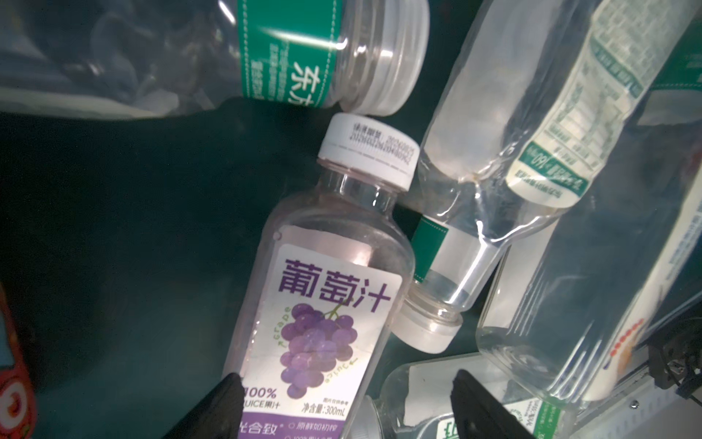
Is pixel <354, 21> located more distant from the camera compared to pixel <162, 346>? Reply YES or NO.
NO
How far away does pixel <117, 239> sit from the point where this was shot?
0.113m
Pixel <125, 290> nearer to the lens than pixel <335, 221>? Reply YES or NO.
NO
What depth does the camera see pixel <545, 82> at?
0.087m
